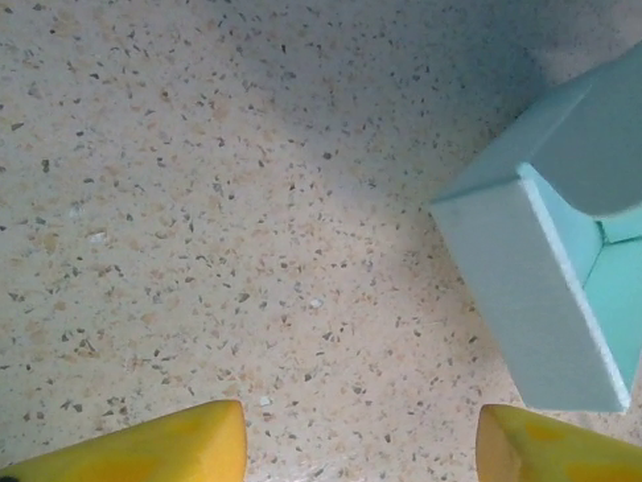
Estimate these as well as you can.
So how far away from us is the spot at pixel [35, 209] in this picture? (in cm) 16.4 centimeters
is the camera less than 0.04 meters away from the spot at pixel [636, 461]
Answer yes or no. no
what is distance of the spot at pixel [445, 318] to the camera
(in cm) 23.6 centimeters
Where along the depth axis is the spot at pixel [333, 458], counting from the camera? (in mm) 197 millimeters
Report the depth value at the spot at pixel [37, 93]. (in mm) 169 millimeters
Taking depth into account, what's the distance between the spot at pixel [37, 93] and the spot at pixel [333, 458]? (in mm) 165 millimeters
